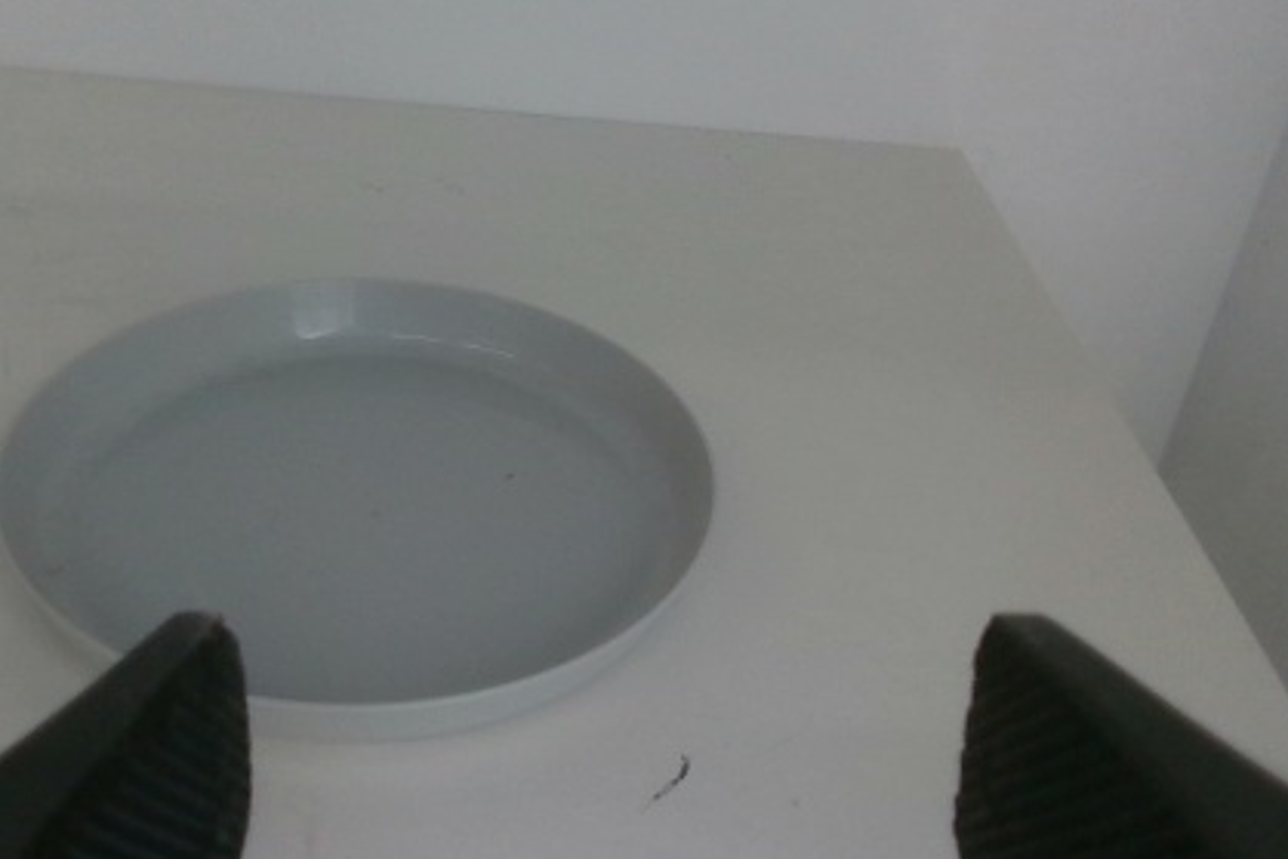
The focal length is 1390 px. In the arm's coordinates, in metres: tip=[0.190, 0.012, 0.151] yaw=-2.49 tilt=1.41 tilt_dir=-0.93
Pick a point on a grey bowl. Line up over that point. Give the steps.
Grey bowl: at (355, 491)
Going straight down, the gripper lands: below the image
Offset right in the image ≈ -0.050 m
Offset up in the image ≈ 0.233 m
Image right, in the arm's axes = (cos(yaw), sin(yaw)) = (cos(-2.49), sin(-2.49)) = (-0.795, -0.606)
Image up, in the arm's axes = (-sin(yaw), cos(yaw)) = (0.606, -0.795)
Move = offset right × image right + offset up × image up = -0.050 × (-0.795, -0.606) + 0.233 × (0.606, -0.795) = (0.181, -0.155) m
Goal = tip + move = (0.190, 0.012) + (0.181, -0.155) = (0.371, -0.143) m
Distance to move = √(0.181² + (-0.155)²) = 0.238 m
Already lined up (within 0.02 m)? 0.238 ≥ 0.02, so no
